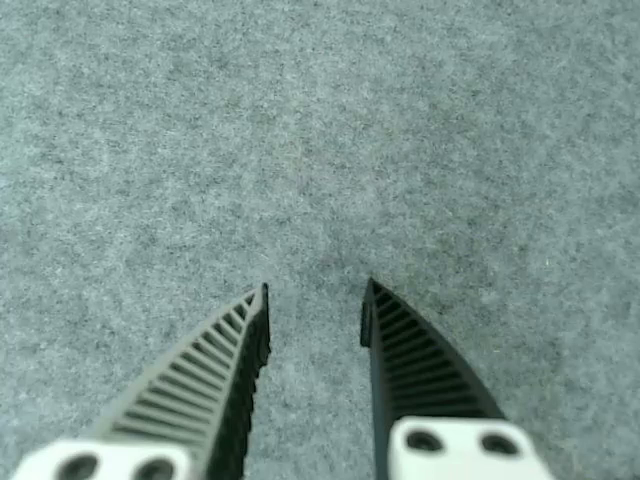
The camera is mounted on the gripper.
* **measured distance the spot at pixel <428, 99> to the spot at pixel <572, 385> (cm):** 15
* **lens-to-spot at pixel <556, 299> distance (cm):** 21
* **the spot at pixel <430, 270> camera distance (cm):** 20
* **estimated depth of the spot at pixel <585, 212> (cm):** 21
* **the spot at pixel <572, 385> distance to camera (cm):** 21
